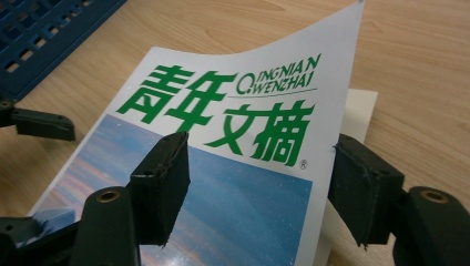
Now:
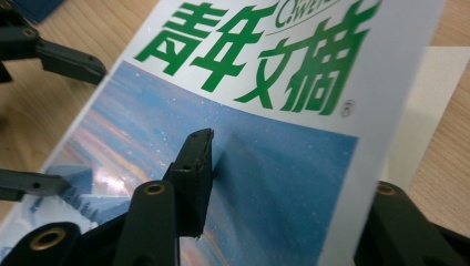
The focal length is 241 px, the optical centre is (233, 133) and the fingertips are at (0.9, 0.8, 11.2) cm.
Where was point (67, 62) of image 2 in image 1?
[39, 123]
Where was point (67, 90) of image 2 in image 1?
[41, 151]
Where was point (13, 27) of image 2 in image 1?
out of view
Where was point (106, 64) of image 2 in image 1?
[77, 124]
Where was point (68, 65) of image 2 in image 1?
[40, 126]
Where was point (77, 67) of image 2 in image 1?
[48, 126]
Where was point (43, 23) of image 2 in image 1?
[22, 100]
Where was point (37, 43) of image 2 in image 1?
[12, 112]
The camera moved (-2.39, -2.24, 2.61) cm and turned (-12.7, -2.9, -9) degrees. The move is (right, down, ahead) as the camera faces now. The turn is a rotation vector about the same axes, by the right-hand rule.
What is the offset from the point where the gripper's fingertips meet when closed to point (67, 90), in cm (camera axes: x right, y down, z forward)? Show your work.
Match in image 1: (41, 151)
Lens distortion: small
Corrected for the turn = (41, 151) rotated by (12.7, 2.9, 9) degrees = (60, 69)
Disparity in y = 69 - 90 = -21 px
Pixels from centre = 69 - 133 = -64 px
Depth = (focal length * move down - pixels from centre * move ahead) / disparity = (241 * (-2.24) - (-64) * 2.61) / (-21) = (-539.84 - (-167.04)) / (-21) = -372.8 / (-21) = 17.8 cm
Right of the camera = (x - centre x) * depth / focal length = (67 - 233) * 17.8 / 241 = -12.3 cm
Down from the camera = (y - centre y) * depth / focal length = (90 - 133) * 17.8 / 241 = -3.2 cm
Offset = (right, down, depth) - fingertips = (-12.3, -3.2, 17.8) - (0.9, 0.8, 11.2) = (-13.2, -4.0, 6.6) cm
Would the fingertips close on that exact spot? no
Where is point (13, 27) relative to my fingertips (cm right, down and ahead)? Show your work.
Match in image 1: out of view, so can't triangulate
Depth by eye ≈ 15.2 cm
Right of the camera = (x - centre x) * depth / focal length = (13 - 233) * 15.2 / 241 = -13.9 cm
Down from the camera = (y - centre y) * depth / focal length = (27 - 133) * 15.2 / 241 = -6.7 cm
Offset = (right, down, depth) - fingertips = (-13.9, -6.7, 15.2) - (0.9, 0.8, 11.2) = (-14.8, -7.5, 4.0) cm
Would the fingertips close on that exact spot? no
